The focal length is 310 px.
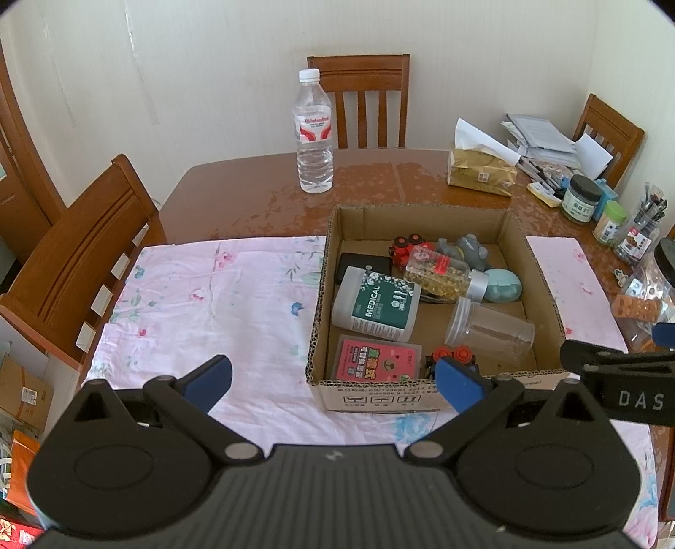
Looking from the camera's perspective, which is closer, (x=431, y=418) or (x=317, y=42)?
(x=431, y=418)

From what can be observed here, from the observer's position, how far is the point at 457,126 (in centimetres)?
48.1

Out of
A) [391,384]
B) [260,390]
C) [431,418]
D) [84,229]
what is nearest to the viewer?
[391,384]

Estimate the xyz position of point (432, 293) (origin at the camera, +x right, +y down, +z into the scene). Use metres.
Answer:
(0.112, 0.011, 0.347)

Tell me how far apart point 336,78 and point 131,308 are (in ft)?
3.460

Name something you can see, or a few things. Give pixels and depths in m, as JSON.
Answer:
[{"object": "bare brown bench", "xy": [253, 186], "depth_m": 0.581}, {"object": "pink flowered cloth", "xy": [202, 304], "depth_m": 0.394}, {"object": "cardboard box", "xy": [379, 397], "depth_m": 0.258}]

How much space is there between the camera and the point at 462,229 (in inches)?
16.24

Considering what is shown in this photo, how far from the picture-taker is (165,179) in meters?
1.356

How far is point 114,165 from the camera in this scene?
1.544 feet

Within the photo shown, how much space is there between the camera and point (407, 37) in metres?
0.899

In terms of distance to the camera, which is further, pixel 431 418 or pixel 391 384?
pixel 431 418

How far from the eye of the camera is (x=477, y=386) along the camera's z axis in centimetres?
9.8

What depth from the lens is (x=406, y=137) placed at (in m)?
1.232

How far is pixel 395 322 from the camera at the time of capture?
299 mm

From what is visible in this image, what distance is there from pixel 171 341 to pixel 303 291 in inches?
7.31

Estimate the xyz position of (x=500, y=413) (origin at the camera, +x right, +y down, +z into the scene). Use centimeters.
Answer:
(4.5, 3.5, 7.2)

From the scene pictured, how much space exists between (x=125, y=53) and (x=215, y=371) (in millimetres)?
1503

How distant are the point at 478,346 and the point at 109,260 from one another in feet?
2.012
